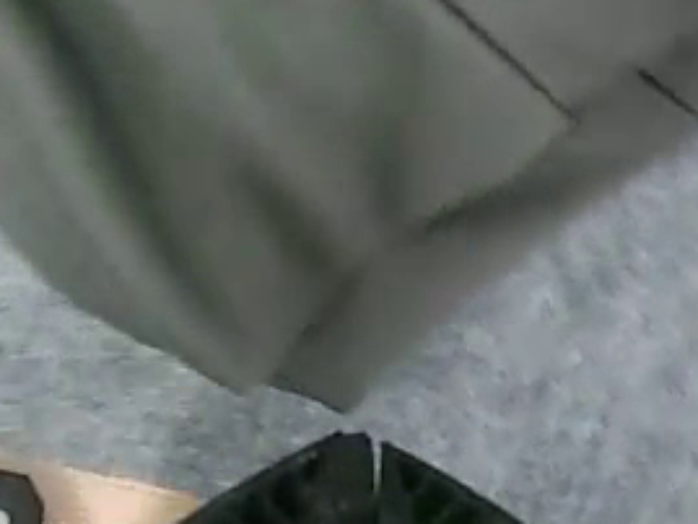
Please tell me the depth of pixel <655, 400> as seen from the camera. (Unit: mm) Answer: 207 mm
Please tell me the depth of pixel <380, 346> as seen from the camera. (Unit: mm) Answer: 207 mm
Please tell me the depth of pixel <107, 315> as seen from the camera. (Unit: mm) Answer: 209 mm
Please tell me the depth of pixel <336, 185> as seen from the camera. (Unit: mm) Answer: 196 mm
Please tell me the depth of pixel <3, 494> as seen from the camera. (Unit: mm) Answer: 225 mm
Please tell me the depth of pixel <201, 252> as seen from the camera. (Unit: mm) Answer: 203 mm
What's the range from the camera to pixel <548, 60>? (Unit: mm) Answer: 185 mm
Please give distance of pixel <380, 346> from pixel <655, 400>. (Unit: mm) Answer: 51 mm
